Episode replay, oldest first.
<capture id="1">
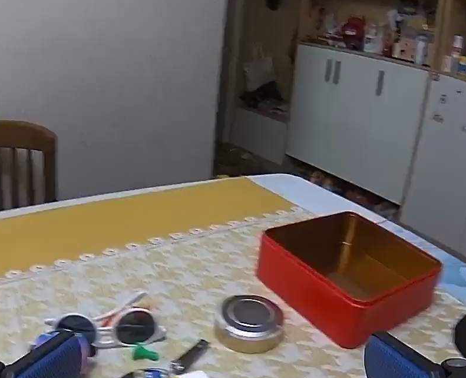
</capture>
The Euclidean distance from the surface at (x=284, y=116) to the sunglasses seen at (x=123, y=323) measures 2.83 metres.
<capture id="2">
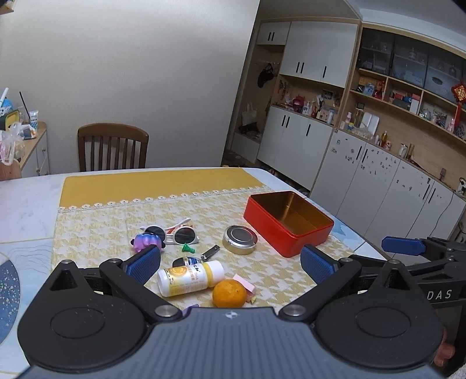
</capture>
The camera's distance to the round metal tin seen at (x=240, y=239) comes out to 0.46 metres.
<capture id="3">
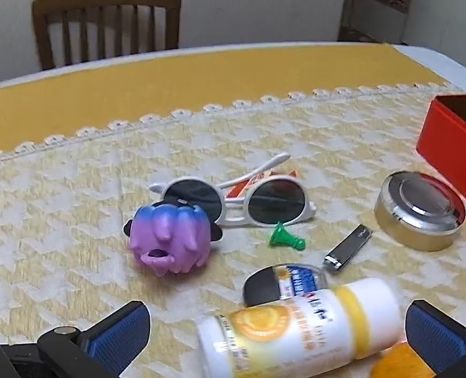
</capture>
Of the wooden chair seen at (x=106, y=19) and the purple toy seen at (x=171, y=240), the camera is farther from the wooden chair.
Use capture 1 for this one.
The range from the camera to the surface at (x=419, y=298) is 0.50 metres.
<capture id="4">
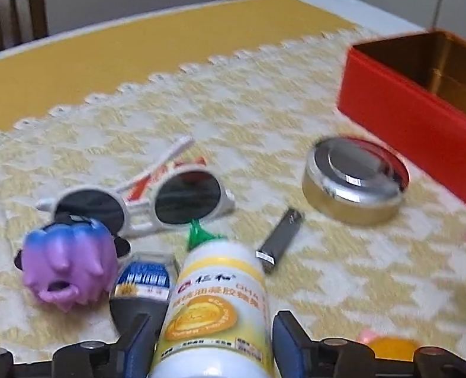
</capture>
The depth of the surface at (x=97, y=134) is 0.36 metres.
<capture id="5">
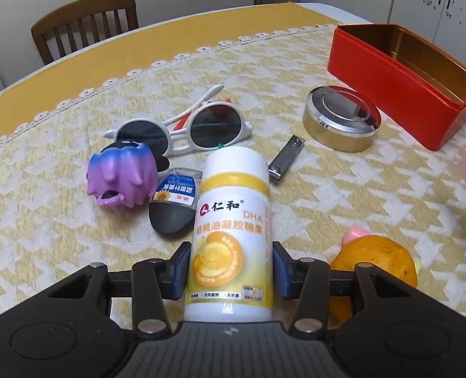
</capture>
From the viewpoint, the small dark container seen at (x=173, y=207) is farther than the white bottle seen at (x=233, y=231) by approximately 0.05 metres.
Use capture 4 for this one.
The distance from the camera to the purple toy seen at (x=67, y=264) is 0.20 metres.
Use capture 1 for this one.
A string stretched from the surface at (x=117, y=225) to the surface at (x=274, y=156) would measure 2.61 metres.
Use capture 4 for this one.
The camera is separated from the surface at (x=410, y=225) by 0.30 metres.
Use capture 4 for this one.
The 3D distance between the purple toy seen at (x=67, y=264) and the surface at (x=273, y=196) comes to 0.15 metres.
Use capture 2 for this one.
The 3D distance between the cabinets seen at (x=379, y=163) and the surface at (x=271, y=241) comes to 1.87 metres.
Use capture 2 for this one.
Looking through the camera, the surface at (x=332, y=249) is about 0.54 metres away.
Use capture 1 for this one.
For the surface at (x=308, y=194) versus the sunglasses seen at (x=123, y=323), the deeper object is the surface at (x=308, y=194).
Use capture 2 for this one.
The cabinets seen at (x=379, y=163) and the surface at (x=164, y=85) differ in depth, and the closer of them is the surface at (x=164, y=85).
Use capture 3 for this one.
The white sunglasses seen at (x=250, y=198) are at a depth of 0.29 metres.
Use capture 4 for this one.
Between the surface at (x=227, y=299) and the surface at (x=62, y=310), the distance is 0.14 metres.
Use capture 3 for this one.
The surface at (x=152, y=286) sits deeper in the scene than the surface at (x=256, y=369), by 0.08 metres.
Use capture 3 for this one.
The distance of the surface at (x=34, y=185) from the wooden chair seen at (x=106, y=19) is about 0.88 metres.
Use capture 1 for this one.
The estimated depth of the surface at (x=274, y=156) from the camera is 3.22 metres.
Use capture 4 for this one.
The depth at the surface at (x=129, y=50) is 0.48 metres.
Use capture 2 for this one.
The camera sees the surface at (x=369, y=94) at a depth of 1.82 metres.
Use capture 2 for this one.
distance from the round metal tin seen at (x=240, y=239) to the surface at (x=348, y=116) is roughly 2.28 metres
